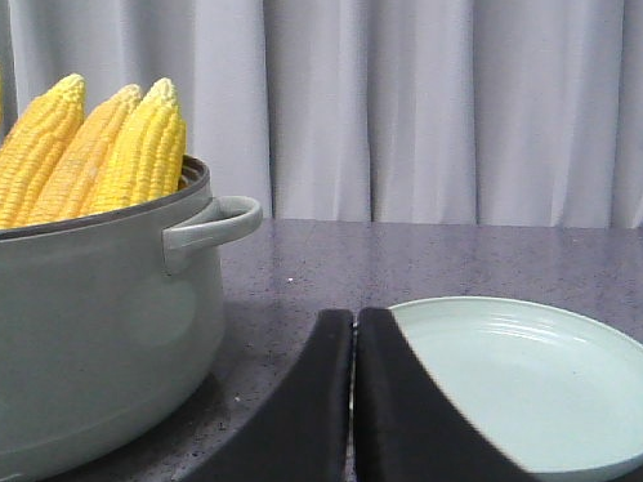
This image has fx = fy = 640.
Input: The pot seen at (x=86, y=325) would end up on which side, right or left, if the picture were turned through 180°?
Output: right
Input: Which direction in the camera image, left or right, would you advise sending the gripper so it ends up nearer the corn seen at (x=0, y=204)?
Output: left
